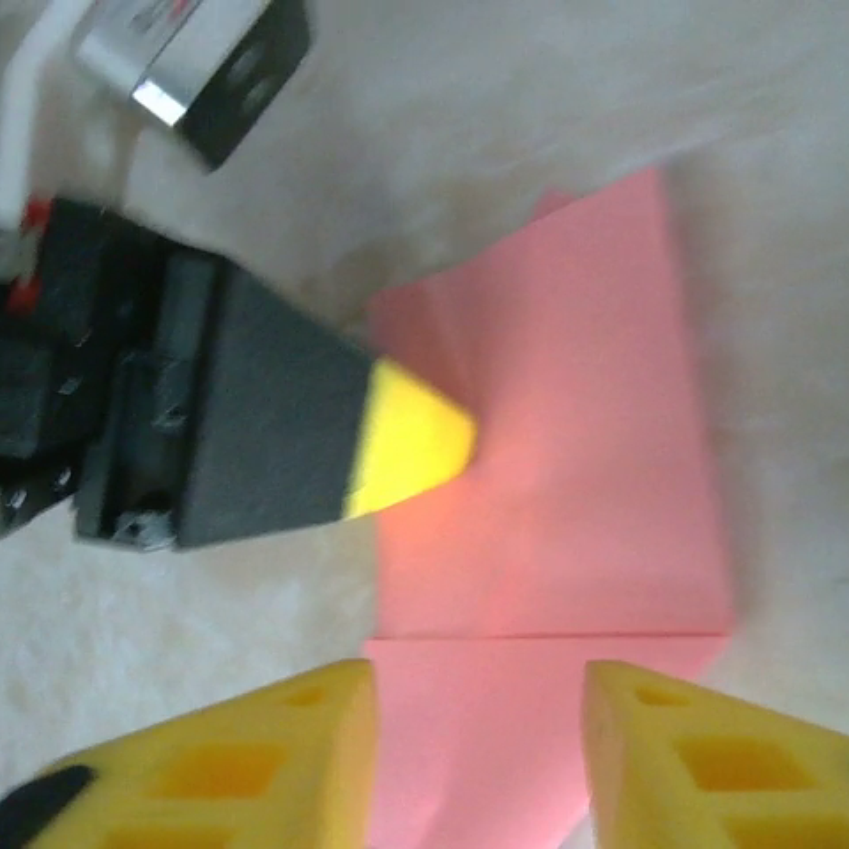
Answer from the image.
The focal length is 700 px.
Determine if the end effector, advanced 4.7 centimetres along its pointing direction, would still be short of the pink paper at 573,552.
Yes.
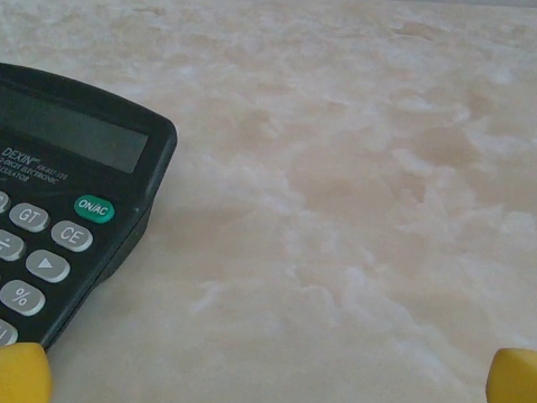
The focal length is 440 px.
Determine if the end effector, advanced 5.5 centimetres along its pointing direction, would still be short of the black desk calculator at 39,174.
Yes.
